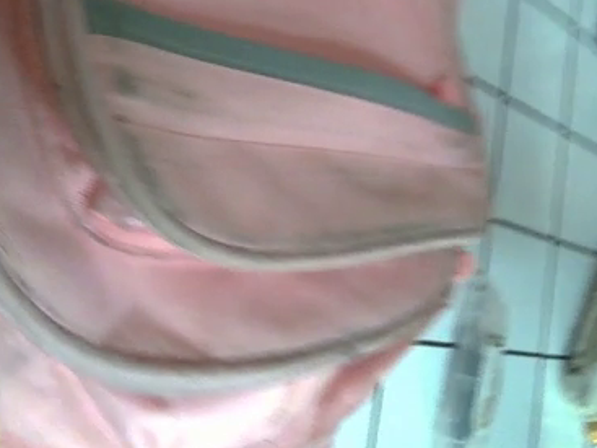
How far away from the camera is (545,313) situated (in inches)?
22.18

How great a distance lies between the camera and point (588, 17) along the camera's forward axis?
1.973ft

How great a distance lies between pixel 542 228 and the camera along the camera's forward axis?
0.557 metres

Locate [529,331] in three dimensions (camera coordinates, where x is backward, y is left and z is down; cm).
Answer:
(-54.7, -19.4, 8.9)

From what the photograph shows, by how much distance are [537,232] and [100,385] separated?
45.7 cm

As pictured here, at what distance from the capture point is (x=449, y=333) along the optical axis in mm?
475

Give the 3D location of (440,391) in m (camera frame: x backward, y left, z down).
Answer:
(-0.471, -0.102, 0.119)

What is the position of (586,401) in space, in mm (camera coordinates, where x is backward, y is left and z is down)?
(-573, -252, 154)

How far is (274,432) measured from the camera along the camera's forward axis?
24.2 cm

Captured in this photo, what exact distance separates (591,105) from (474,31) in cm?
19.4

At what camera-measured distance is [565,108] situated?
578 mm

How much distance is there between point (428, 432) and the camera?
0.464m

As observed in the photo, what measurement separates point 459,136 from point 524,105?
11.37 inches

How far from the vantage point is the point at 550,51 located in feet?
1.835

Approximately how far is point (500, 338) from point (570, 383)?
14.0 centimetres

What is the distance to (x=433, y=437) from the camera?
1.536 ft
